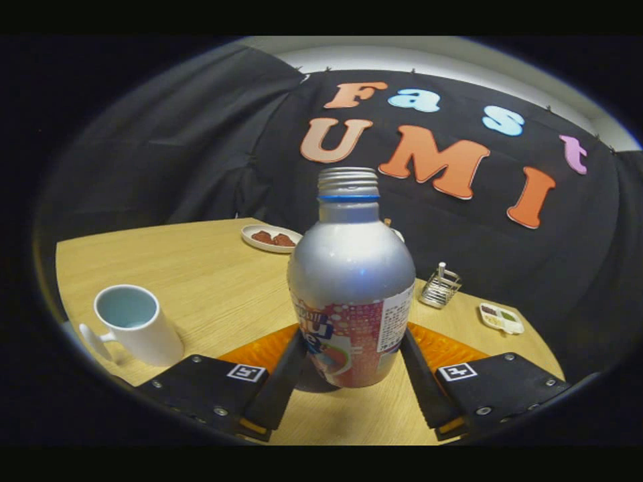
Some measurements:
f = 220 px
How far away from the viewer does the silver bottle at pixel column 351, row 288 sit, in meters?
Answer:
0.086
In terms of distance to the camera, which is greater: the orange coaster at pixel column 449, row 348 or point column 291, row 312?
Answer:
point column 291, row 312
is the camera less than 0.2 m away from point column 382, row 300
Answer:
Yes.
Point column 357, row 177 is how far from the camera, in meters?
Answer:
0.092
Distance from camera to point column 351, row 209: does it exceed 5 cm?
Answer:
Yes.
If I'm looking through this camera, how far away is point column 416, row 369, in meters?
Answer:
0.085
